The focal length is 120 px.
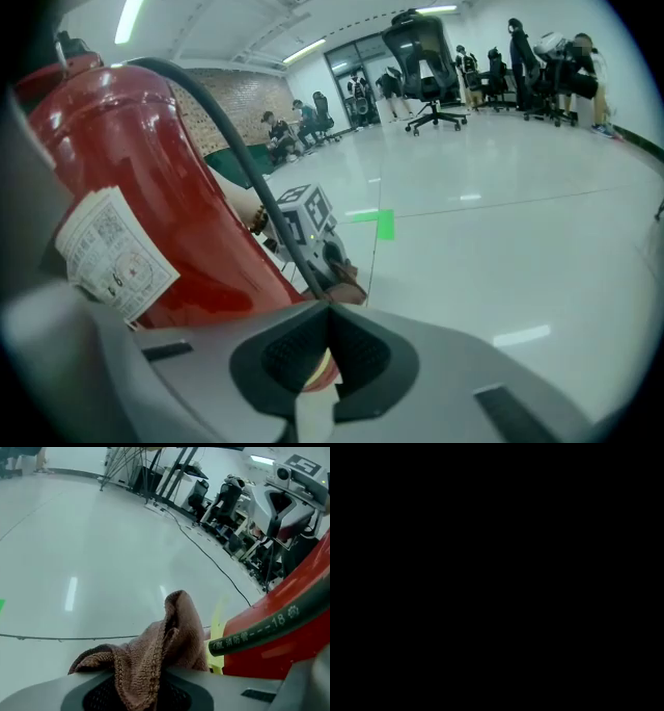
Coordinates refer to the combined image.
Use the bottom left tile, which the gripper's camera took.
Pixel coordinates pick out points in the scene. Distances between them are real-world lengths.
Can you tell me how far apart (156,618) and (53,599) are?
14.9 cm

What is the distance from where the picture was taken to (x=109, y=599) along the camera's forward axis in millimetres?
149

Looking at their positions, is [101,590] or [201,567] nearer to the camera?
[101,590]

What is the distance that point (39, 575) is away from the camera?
0.359 feet

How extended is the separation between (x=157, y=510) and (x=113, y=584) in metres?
0.801

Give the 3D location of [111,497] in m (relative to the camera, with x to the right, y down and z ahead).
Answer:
(-0.290, -0.521, 0.611)

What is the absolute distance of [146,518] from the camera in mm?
537

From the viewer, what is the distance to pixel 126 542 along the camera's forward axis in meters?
0.284

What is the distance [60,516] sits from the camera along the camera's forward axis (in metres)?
0.234

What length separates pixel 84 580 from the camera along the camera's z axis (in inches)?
5.82

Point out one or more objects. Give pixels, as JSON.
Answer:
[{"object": "brown cloth", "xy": [149, 660]}, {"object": "cylinder", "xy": [308, 599]}]

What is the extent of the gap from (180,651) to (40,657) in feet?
0.462

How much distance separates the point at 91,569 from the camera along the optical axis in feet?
0.555

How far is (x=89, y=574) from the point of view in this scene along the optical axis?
0.525 ft

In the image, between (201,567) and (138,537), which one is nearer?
(138,537)

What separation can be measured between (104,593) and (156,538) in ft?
0.961

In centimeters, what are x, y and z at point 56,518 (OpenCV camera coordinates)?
(-28.3, -19.0, 22.6)

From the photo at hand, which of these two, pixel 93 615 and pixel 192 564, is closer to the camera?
pixel 93 615
